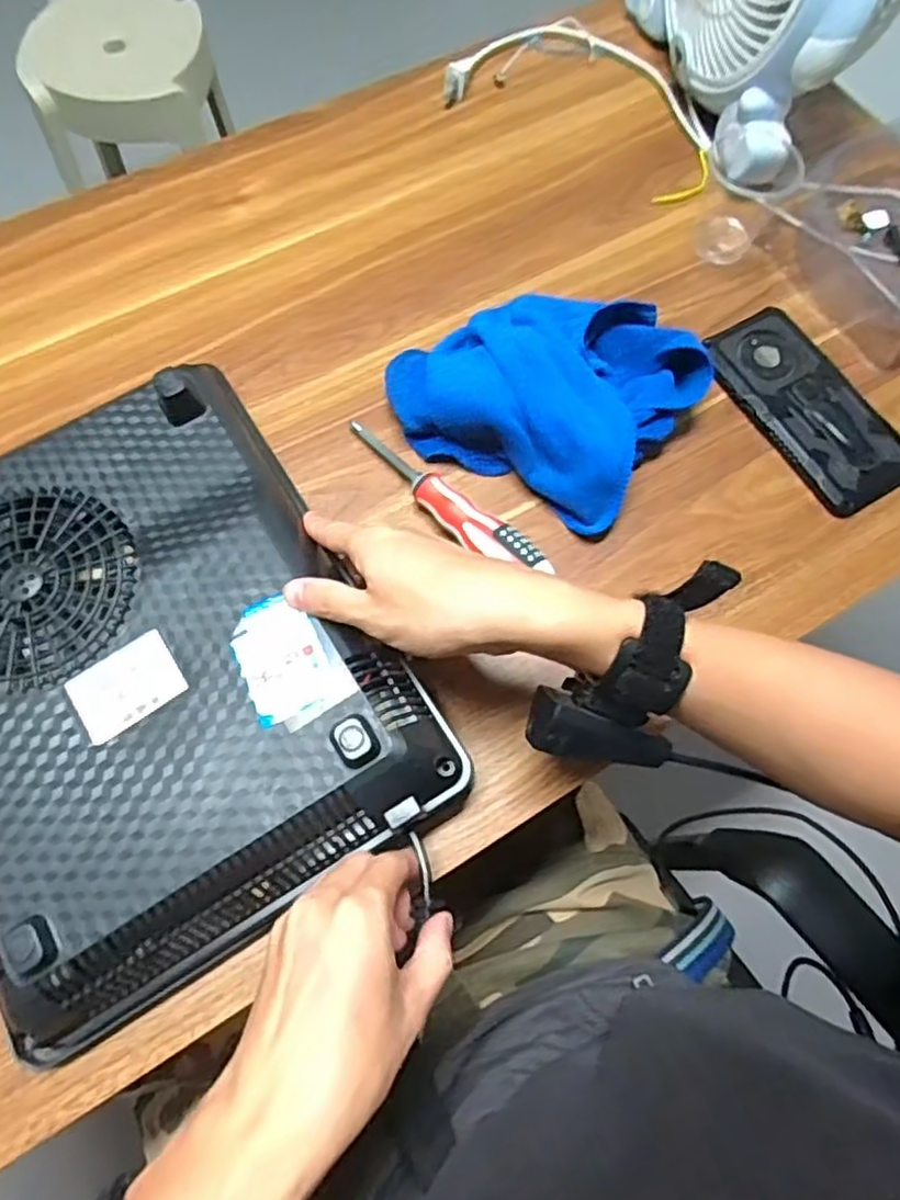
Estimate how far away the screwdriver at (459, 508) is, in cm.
48.9
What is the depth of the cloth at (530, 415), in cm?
51.7
